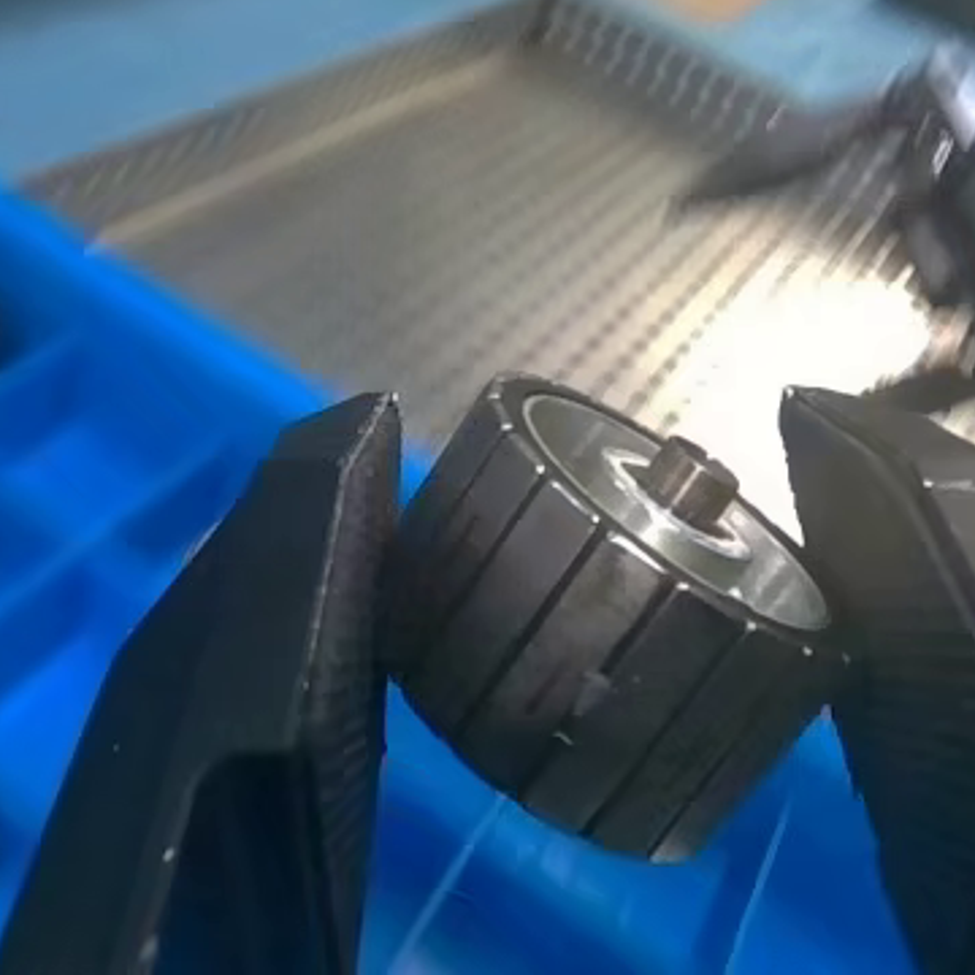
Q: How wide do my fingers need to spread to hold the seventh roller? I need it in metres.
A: 0.036 m
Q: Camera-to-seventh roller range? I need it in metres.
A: 0.078 m
